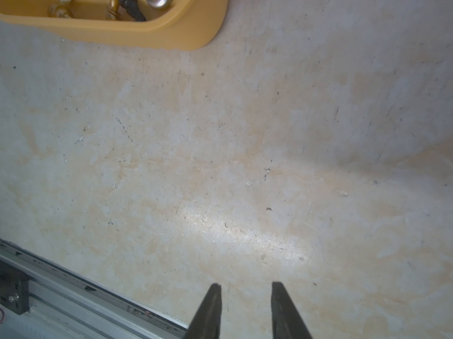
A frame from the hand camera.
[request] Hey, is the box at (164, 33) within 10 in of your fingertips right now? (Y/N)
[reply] Y
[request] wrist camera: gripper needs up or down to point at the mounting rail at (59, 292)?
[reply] Down
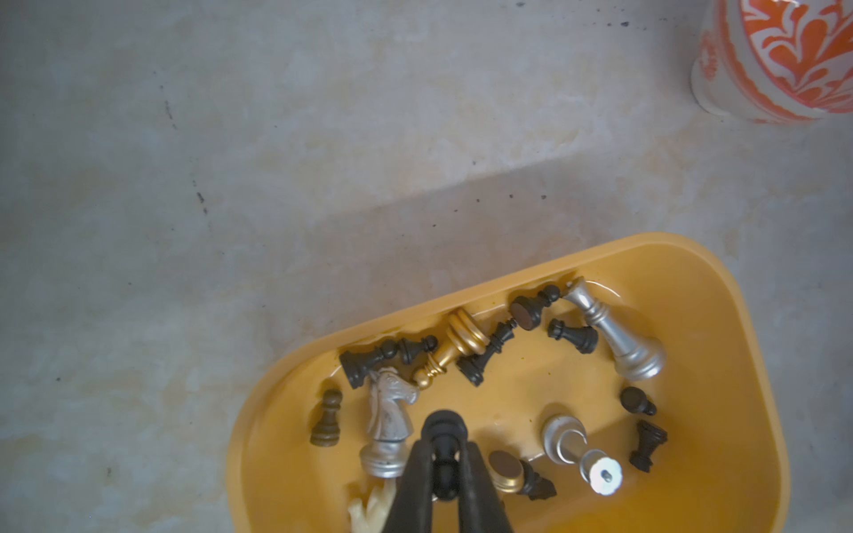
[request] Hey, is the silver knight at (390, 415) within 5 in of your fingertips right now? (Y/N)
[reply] Y
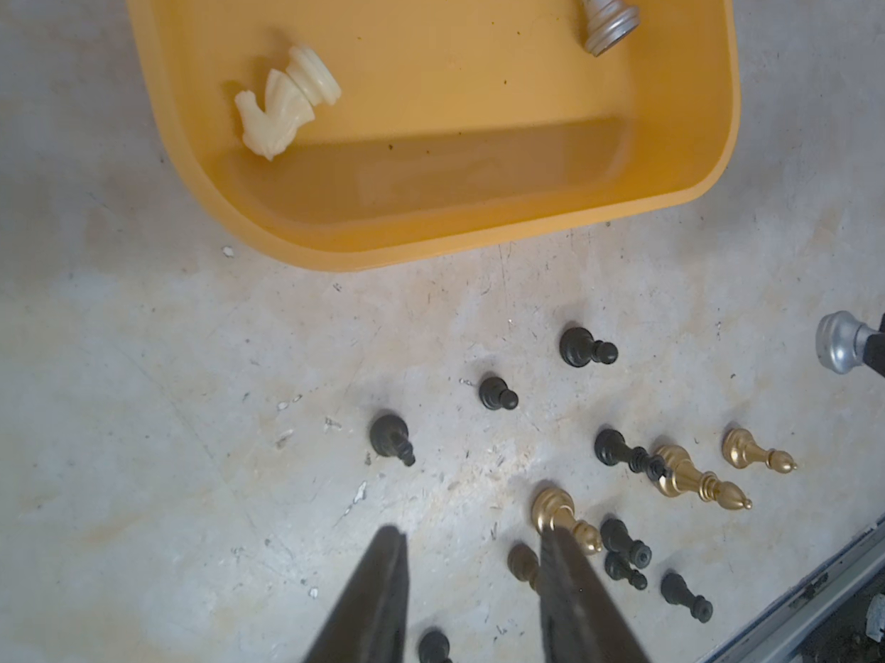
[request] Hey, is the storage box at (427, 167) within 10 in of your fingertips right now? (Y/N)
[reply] Y
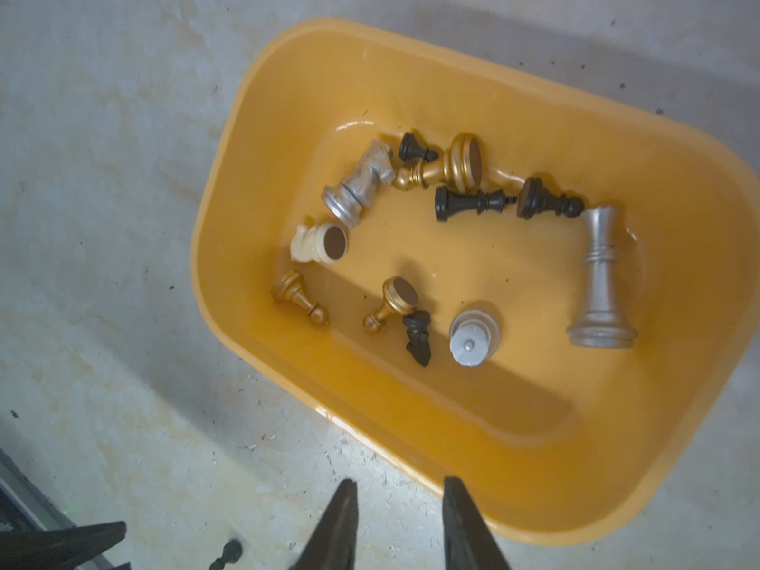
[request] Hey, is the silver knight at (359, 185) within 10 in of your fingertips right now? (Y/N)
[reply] Y
